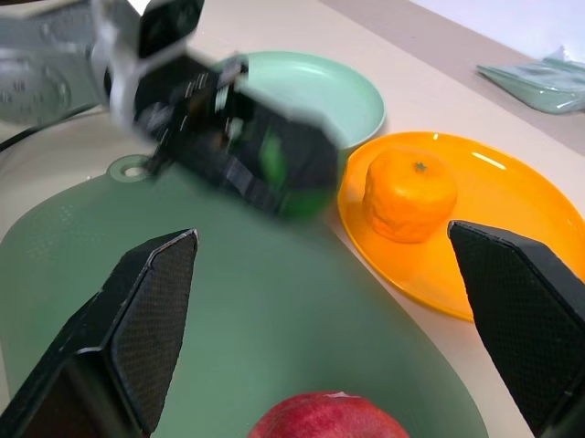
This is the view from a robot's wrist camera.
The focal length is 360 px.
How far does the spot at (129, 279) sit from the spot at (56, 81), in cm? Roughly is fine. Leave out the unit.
21

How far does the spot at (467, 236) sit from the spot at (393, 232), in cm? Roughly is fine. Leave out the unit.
17

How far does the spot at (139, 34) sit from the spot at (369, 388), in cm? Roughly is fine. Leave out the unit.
23

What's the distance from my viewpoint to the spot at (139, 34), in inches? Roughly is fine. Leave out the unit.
7

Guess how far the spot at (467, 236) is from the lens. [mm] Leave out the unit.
92

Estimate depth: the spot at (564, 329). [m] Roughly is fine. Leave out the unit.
0.06

